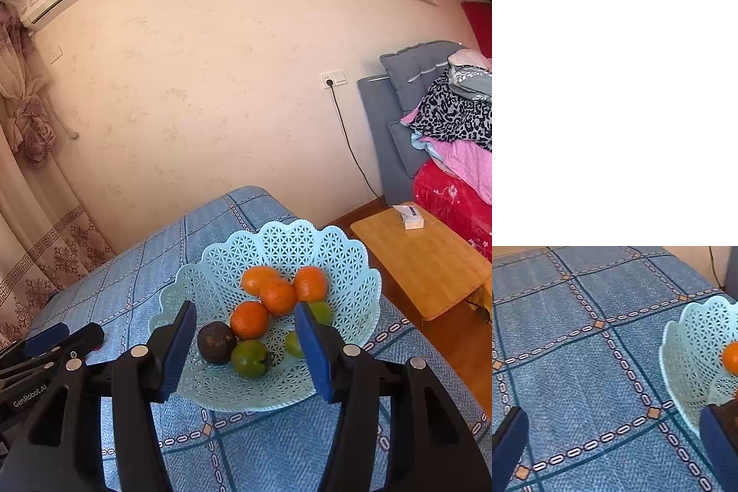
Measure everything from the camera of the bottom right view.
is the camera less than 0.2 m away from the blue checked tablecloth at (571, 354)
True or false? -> False
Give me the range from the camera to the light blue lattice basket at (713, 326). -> Around 0.285 m
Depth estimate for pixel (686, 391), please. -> Around 0.242 m
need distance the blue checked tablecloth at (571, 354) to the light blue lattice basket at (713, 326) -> Around 0.155 m
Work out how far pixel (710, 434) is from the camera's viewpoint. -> Around 0.100 m
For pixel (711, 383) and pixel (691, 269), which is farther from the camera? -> Pixel (691, 269)
